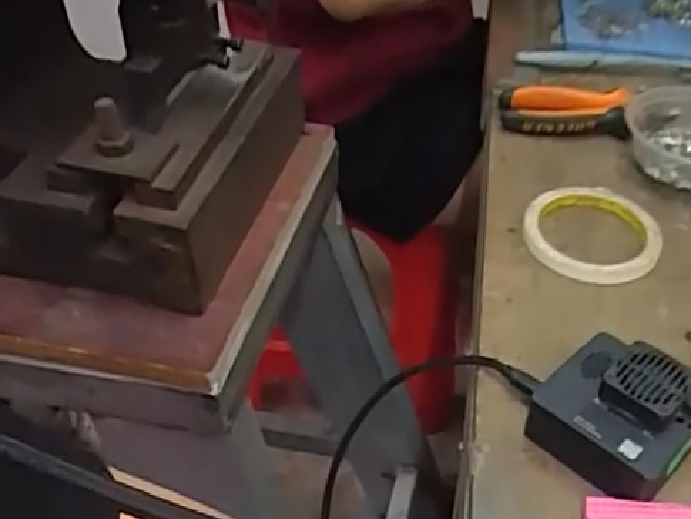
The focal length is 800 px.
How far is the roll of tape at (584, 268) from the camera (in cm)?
57.5
